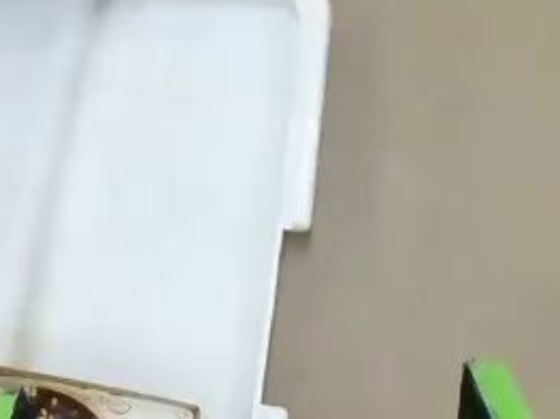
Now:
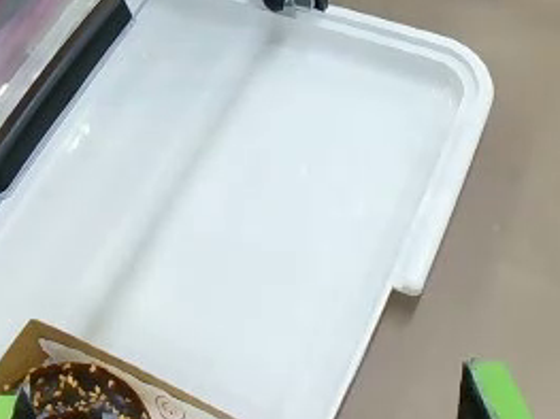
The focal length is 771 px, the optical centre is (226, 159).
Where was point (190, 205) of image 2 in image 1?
[69, 199]
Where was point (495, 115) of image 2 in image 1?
[336, 26]
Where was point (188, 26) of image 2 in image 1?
[13, 14]
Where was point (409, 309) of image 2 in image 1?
[304, 243]
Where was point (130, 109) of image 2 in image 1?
out of view
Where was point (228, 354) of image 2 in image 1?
[150, 334]
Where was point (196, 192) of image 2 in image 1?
[71, 185]
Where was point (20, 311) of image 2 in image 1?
out of view
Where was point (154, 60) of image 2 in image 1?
out of view
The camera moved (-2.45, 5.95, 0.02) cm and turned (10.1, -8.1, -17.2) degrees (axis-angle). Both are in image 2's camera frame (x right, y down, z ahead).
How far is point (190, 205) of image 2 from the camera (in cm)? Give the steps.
Match in image 1: (69, 199)
Lens distortion: small
Without the rotation = (69, 199) rotated by (-10.1, 8.1, 17.2) degrees = (152, 301)
Parallax in y = 301 - 205 = 96 px
Pixels from centre = 301 - 159 = 142 px
Depth = (focal length · move down - pixels from centre · move ahead) / parallax = (771 · 5.95 - 142 · 0.02) / 96 = (4587.45 - 2.84) / 96 = 4584.61 / 96 = 47.8 cm
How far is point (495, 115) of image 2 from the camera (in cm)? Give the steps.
Match in image 1: (336, 26)
Lens distortion: too large to triangulate
Estimated depth ≈ 48.7 cm
